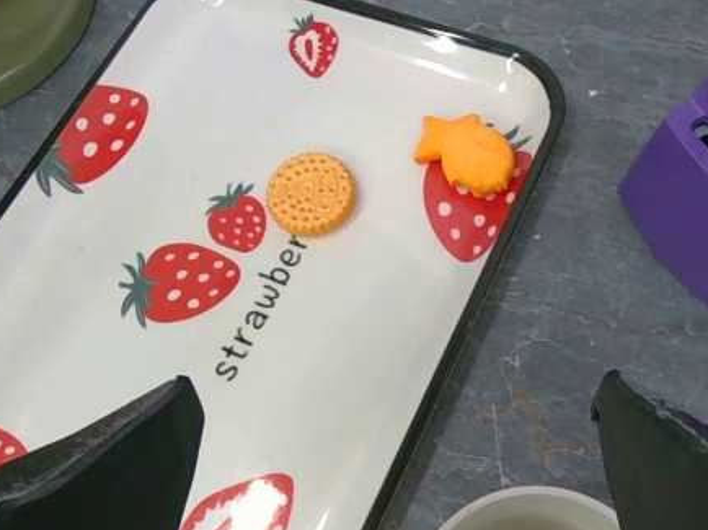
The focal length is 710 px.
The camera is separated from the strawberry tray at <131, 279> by 376 millimeters.
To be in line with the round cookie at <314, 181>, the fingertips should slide 47 millimeters to the left.
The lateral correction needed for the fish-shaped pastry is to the right.
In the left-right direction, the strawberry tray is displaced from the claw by 144 millimeters to the left.
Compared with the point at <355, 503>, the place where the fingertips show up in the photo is higher.
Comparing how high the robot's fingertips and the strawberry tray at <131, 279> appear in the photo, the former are lower.
